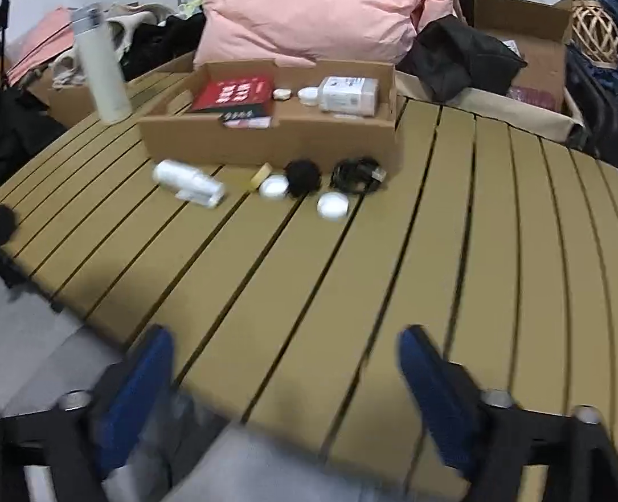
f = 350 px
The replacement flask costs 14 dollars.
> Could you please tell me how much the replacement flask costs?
The replacement flask costs 14 dollars.
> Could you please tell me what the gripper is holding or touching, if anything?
The gripper isn't holding or touching anything.
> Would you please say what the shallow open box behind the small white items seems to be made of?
It seems to be made of cardboard.
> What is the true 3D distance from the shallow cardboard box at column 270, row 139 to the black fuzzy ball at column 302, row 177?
59 mm.
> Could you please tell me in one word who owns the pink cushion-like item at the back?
Unknown
